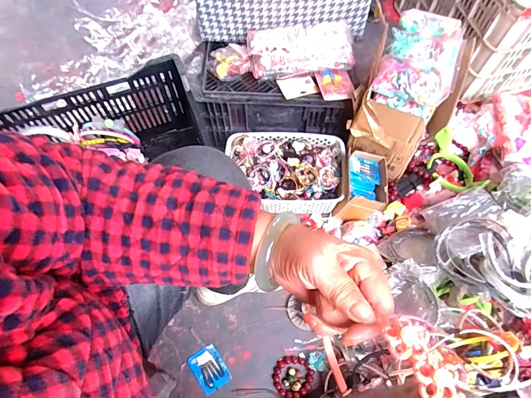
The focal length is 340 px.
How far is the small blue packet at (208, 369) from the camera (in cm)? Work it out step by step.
Opposite edges: (197, 351), (220, 388)
Physical span ~ 9.5 cm
Apparent span = sqrt((220 - 197)**2 + (388 - 351)**2) = 44 px
Distance = focal length * physical span / apparent span = 340 * 9.5 / 44 = 73.4 cm
